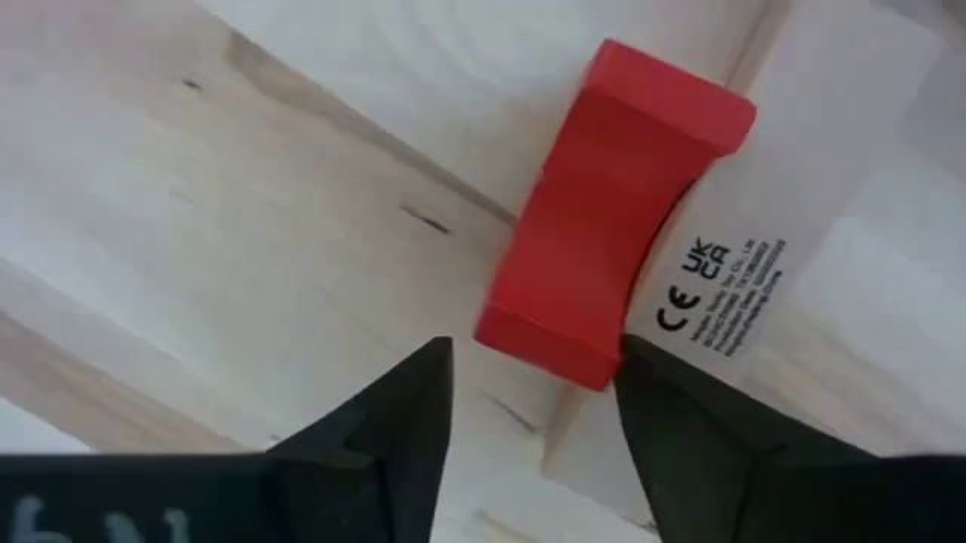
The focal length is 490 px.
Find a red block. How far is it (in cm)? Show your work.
Pixel: (655, 121)
Endpoints: (543, 367), (682, 71)
Span in the image = sqrt((682 - 543)**2 + (367 - 71)**2) = 327 px
Actual span ~ 6.2 cm
Depth = focal length * actual span / span in the image = 490 * 6.2 / 327 = 9.3 cm
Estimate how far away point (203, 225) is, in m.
0.126
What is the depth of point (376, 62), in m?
0.111
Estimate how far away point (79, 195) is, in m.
0.127
